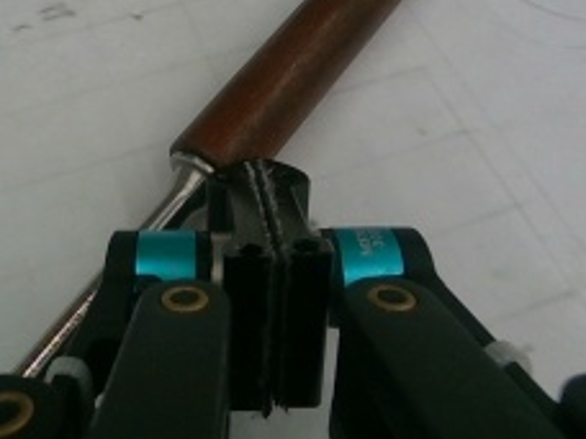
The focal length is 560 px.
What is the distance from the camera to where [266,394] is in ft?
0.26

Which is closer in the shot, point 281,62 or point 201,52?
point 281,62

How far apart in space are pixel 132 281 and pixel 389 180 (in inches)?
2.46

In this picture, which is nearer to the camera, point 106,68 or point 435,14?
point 106,68

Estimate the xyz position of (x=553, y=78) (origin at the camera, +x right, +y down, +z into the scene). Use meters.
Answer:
(0.059, -0.033, 0.139)

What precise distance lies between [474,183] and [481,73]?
0.03 meters

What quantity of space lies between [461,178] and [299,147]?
0.110ft

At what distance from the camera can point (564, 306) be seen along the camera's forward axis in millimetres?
113

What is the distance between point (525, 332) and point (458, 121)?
1.82 inches

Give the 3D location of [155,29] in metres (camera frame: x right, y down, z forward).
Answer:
(-0.033, -0.046, 0.129)

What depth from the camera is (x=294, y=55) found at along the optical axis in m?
0.10

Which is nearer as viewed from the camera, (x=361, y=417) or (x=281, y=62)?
(x=361, y=417)

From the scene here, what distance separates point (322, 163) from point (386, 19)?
42 mm

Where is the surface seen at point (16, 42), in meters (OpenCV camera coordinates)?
(-0.065, -0.042, 0.122)

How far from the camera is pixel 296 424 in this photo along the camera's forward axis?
0.09m

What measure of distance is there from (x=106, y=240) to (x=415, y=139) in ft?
0.23

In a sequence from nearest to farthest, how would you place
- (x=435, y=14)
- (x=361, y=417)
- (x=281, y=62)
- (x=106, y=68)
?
(x=361, y=417), (x=281, y=62), (x=106, y=68), (x=435, y=14)

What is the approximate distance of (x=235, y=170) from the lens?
3.56 inches

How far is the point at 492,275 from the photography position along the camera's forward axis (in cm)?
11.4

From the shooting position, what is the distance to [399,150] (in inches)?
4.87

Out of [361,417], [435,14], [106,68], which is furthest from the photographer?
[435,14]

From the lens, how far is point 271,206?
0.08 metres

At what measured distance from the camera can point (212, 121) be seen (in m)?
0.09
